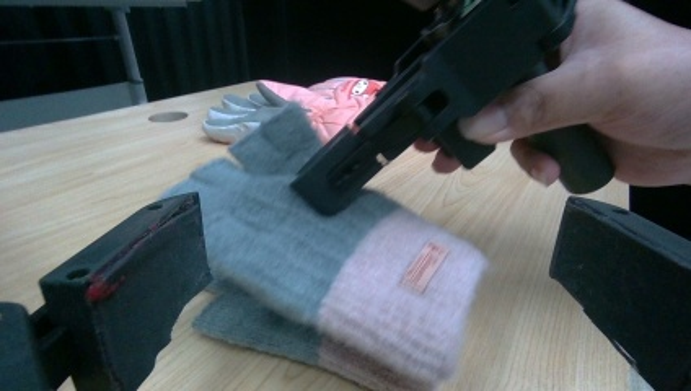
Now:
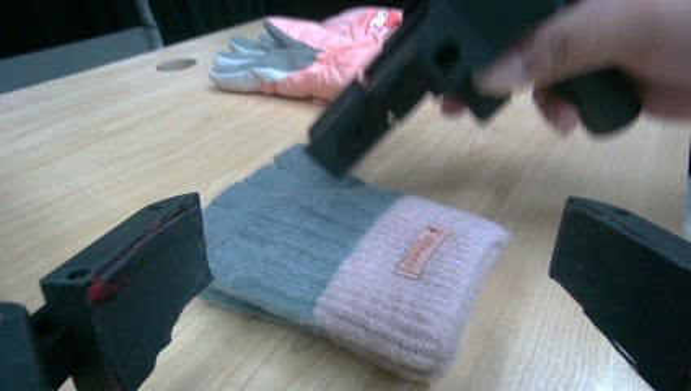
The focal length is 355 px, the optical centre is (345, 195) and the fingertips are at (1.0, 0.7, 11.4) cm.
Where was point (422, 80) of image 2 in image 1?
[412, 121]
